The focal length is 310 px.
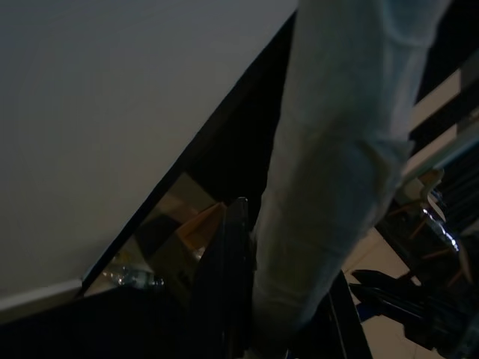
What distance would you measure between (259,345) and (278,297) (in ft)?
0.049

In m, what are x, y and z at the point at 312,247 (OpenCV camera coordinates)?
(0.016, 0.014, 0.065)

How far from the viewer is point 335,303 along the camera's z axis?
6.8 cm

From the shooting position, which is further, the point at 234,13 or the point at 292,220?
the point at 234,13

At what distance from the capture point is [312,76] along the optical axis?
5.3 centimetres

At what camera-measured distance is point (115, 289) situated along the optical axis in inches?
31.79

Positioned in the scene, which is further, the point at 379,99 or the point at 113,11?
the point at 113,11

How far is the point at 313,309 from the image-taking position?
0.065 meters

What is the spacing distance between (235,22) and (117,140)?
0.627ft

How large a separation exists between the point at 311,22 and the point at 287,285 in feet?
0.163

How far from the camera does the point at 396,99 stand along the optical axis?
0.051m

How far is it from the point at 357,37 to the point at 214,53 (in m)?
0.316

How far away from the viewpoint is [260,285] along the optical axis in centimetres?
6.4

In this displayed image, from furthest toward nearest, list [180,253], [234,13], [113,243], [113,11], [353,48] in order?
[180,253]
[113,243]
[234,13]
[113,11]
[353,48]

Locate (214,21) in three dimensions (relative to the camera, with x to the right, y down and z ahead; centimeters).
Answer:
(-2.4, -15.9, 30.0)

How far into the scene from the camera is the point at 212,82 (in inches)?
14.80

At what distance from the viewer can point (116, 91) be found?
30.7 centimetres
